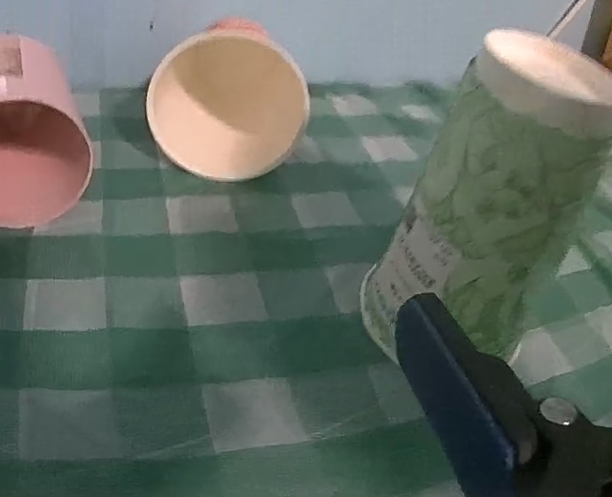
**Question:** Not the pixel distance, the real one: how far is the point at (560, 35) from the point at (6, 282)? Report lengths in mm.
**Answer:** They're about 556 mm apart.

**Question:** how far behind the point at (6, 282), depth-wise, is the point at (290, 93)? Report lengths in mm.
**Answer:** 72 mm behind.

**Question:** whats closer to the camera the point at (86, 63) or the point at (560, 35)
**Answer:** The point at (86, 63) sits closer.

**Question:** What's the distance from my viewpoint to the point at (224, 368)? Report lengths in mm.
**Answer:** Somewhere near 217 mm.

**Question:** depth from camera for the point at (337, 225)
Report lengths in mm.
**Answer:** 299 mm or so.

